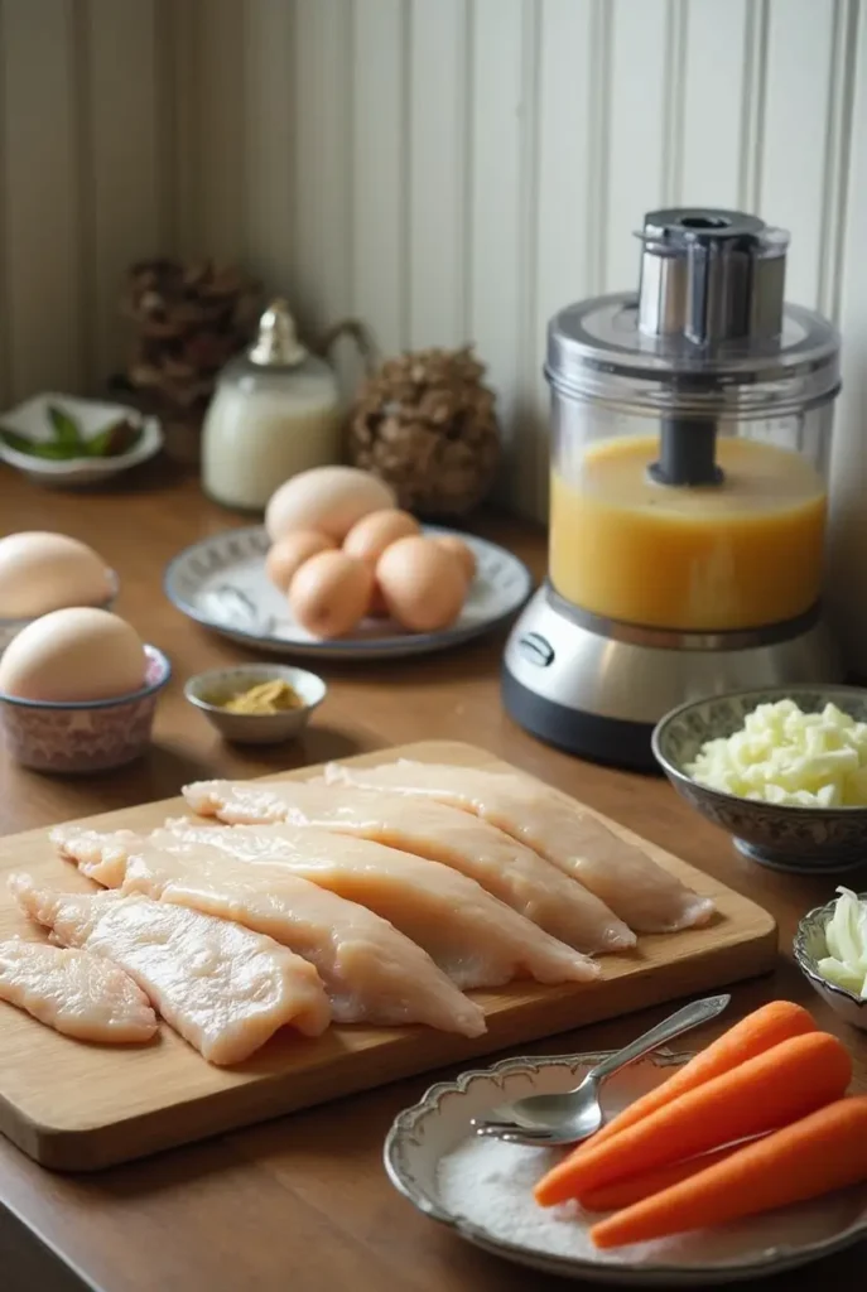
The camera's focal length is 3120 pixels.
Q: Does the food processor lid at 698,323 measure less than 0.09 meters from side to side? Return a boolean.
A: False
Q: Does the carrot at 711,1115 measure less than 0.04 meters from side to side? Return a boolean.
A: True
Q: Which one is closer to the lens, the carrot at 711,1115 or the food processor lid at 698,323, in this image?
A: The carrot
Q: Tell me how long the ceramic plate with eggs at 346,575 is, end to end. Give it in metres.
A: 0.24 meters
